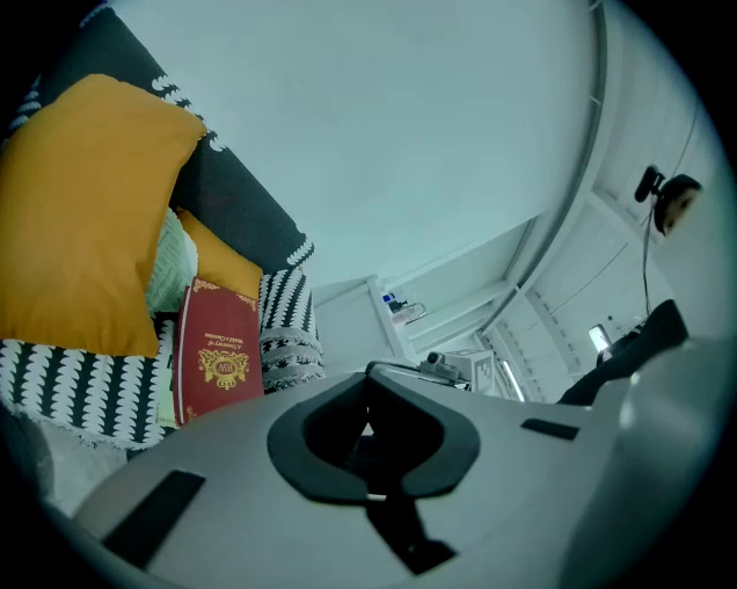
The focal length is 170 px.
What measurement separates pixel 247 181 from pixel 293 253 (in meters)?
0.306

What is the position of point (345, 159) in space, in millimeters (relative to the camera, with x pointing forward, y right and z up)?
(494, -75, 454)

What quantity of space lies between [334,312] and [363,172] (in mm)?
776

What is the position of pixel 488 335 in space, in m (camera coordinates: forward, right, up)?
(4.194, 3.295, -1.144)

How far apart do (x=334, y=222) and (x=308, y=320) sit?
1.337ft

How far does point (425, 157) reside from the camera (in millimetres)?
553

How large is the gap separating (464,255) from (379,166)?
1.209 meters

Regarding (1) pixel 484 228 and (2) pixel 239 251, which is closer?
(2) pixel 239 251

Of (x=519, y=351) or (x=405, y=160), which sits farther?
(x=519, y=351)

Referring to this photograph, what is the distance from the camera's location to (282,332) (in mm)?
511

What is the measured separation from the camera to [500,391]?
11.791 ft

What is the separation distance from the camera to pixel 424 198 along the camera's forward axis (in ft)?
2.352

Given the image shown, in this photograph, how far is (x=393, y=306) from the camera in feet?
4.362

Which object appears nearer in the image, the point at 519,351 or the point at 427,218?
the point at 427,218

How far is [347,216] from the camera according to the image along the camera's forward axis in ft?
2.223

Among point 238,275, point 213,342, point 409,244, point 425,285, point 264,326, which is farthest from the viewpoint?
point 425,285

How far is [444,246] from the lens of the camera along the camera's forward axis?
1.042m

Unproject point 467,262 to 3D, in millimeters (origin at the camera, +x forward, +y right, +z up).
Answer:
(1561, 971, 310)

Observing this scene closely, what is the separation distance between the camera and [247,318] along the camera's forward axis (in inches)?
13.77

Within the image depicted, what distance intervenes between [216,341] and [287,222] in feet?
1.534

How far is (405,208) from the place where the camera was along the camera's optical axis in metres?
0.730

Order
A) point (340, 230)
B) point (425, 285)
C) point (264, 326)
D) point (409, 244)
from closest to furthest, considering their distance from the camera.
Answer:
point (264, 326)
point (340, 230)
point (409, 244)
point (425, 285)

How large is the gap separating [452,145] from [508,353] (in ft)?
14.805
